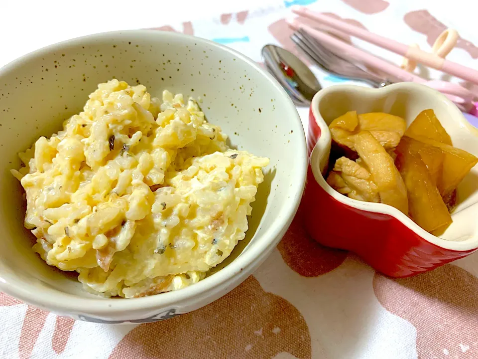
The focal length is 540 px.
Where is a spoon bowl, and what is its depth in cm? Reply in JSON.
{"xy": [291, 74], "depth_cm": 25.1}
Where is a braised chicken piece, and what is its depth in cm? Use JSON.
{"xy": [382, 171], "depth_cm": 18.5}
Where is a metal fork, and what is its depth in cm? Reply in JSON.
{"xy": [335, 61], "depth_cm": 26.1}
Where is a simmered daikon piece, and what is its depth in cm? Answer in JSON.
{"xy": [421, 190], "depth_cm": 18.8}
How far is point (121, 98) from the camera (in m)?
0.179
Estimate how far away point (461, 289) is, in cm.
19.5
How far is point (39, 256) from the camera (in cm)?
17.3
